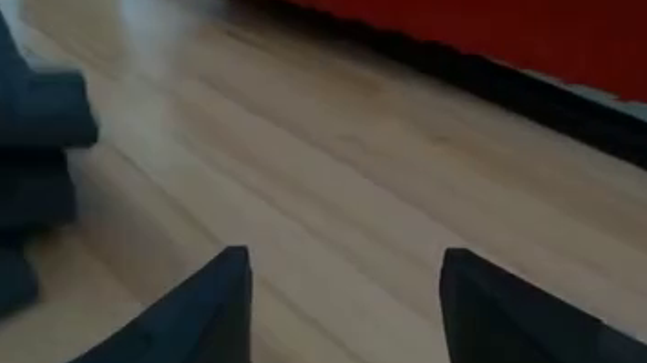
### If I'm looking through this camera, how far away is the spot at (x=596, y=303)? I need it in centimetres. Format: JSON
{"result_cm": 27.6}

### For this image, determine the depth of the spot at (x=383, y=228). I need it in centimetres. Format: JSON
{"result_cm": 30.7}

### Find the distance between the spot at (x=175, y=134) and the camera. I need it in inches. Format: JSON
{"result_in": 14.2}

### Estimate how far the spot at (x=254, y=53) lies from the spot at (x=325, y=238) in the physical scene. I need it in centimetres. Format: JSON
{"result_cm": 20.7}

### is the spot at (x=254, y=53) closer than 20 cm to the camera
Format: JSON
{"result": false}

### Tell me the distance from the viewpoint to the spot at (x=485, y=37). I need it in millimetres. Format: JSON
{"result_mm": 370}

